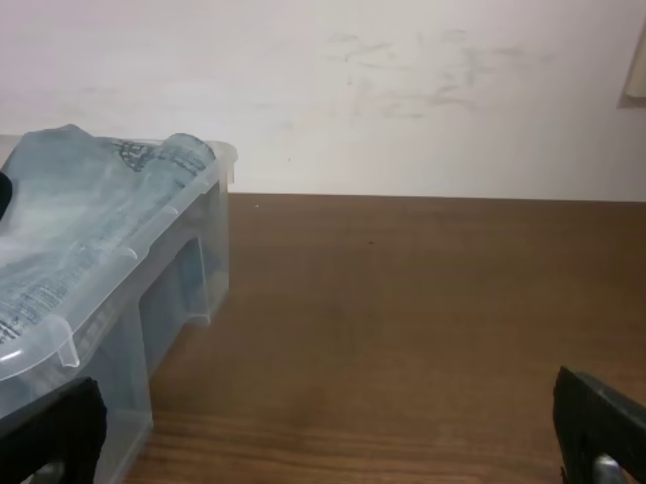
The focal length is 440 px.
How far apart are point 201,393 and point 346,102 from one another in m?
0.403

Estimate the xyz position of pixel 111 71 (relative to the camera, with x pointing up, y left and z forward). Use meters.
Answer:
(0.225, 0.280, 0.564)

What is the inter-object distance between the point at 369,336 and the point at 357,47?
0.359m

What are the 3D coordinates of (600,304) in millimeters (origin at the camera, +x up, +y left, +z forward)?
(-58, -257, 409)

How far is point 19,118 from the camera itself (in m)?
0.602

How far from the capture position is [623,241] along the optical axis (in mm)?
514

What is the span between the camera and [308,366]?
1.121ft

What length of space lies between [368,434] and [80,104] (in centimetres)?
56.8

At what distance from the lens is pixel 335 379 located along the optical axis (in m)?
0.329

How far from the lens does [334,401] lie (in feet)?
1.023

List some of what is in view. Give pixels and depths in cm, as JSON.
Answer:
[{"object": "container", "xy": [175, 291], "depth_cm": 34.4}]

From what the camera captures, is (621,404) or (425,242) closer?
(621,404)

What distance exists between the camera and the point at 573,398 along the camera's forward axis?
0.279 ft

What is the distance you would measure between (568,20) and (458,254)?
30.3cm

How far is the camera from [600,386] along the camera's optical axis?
0.262ft

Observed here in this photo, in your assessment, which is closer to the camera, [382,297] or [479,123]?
[382,297]

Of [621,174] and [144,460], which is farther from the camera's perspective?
[621,174]

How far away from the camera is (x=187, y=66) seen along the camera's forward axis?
0.556 m
